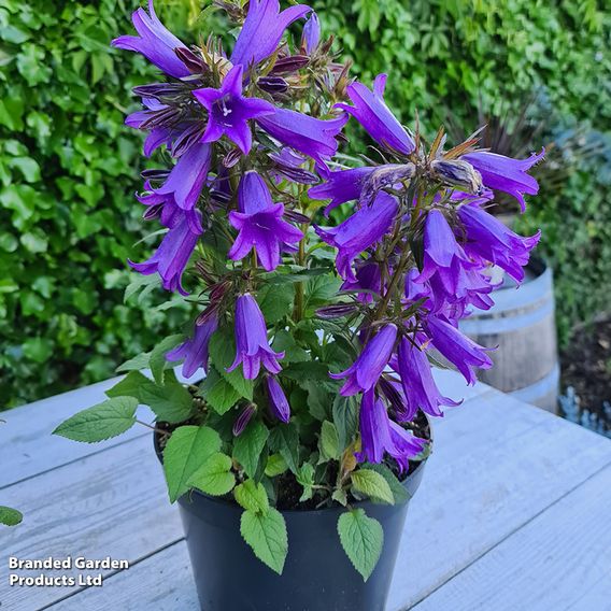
### Guess the length of the green leaf @ (x=100, y=421). Answer in cm. Tell me briefly.
Around 5.5 cm, longest side.

### Length of the purple bell flower @ (x=260, y=224) (longest side)? Answer in cm. Tell me briefly.
Around 5.5 cm long.

